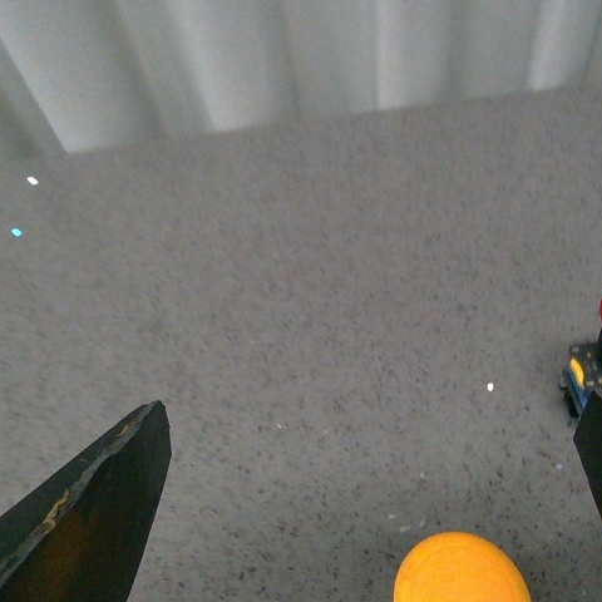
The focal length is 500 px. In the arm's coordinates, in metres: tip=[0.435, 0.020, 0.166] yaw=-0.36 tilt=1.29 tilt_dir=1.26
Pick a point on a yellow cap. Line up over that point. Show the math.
Yellow cap: at (458, 567)
Spot straight below the gripper: (383, 600)
Gap right in the picture ≈ 0.023 m
Gap up in the picture ≈ -0.010 m (measured parallel to the ground, though from here the point appears above the landing spot)
Picture right, in the arm's axes = (cos(yaw), sin(yaw)) = (cos(-0.36), sin(-0.36)) = (0.936, -0.352)
Picture up, in the arm's axes = (-sin(yaw), cos(yaw)) = (0.352, 0.936)
Move = gap right × picture right + gap up × picture up = 0.023 × (0.936, -0.352) + (-0.010) × (0.352, 0.936) = (0.018, -0.017) m
Goal = tip + move = (0.435, 0.020) + (0.018, -0.017) = (0.453, 0.003) m
Length of the move = √(0.018² + (-0.017)²) = 0.025 m
Lined up before the move (within 0.02 m)? 0.025 ≥ 0.02, so no
